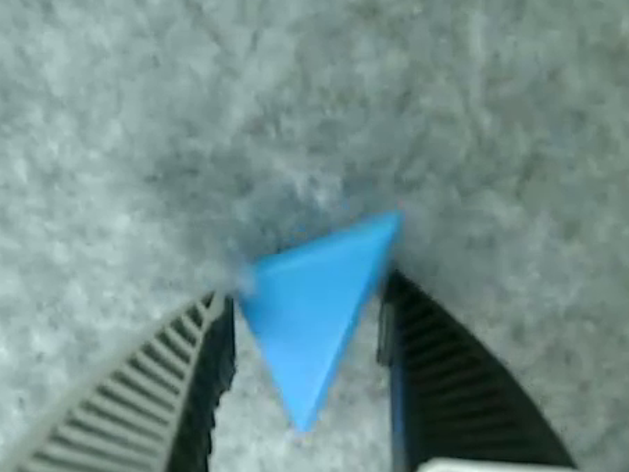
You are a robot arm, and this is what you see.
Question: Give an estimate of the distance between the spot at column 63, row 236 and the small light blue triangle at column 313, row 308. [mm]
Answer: 47mm

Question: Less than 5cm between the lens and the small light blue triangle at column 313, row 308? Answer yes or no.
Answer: No

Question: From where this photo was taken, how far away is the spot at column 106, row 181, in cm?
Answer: 11.0cm

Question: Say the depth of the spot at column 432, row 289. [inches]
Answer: 4.7in

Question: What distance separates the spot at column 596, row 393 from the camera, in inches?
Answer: 5.1in

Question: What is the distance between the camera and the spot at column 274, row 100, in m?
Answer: 0.105m

